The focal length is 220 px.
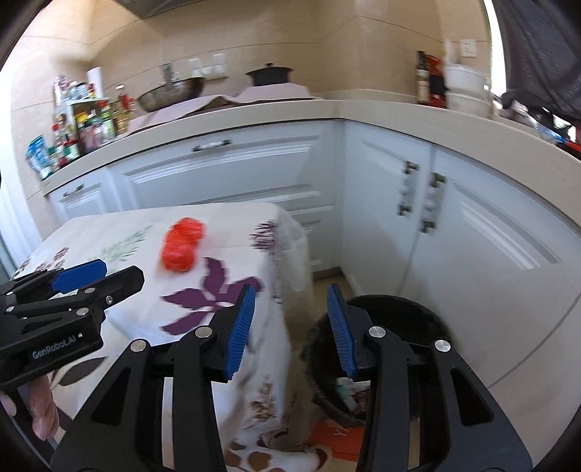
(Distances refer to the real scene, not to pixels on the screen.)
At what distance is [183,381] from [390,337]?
0.072 metres

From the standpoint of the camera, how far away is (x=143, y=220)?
15.24 inches

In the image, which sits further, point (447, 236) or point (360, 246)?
point (360, 246)

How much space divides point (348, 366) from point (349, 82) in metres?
0.931

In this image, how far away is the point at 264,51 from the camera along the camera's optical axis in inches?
34.06

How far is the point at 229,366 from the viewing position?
66 millimetres

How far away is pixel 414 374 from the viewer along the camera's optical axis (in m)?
0.061

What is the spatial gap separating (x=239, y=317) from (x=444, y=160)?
0.383 metres

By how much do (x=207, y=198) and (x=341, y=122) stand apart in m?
0.497

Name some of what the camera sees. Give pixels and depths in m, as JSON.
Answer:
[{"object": "black bin", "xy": [399, 301], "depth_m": 0.396}]

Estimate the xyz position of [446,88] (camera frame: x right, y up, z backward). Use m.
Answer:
(0.559, 0.529, -0.535)

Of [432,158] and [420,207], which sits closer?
[432,158]

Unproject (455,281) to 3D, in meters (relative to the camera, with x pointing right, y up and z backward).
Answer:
(0.293, -0.086, -0.317)

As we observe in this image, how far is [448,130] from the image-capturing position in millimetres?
245

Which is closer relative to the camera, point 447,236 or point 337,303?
point 337,303

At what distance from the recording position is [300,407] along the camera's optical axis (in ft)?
1.640

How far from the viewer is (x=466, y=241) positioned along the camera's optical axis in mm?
283

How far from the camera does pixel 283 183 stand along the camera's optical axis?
2.364 feet
